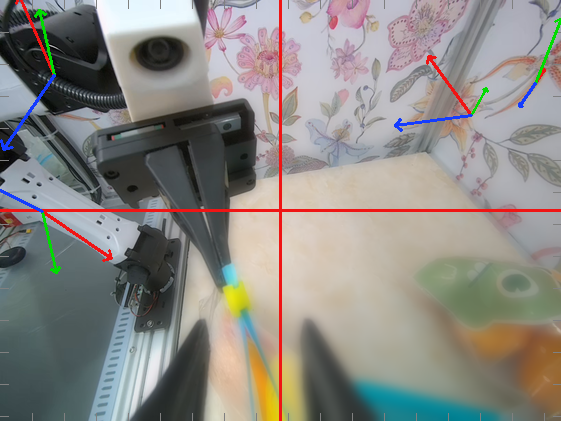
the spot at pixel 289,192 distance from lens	668 millimetres.
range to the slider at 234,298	116 millimetres.
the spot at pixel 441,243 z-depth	548 millimetres.
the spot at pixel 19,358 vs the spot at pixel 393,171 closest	The spot at pixel 19,358.
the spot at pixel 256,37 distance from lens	500 millimetres.
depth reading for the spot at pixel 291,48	527 millimetres.
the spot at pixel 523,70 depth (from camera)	492 millimetres.
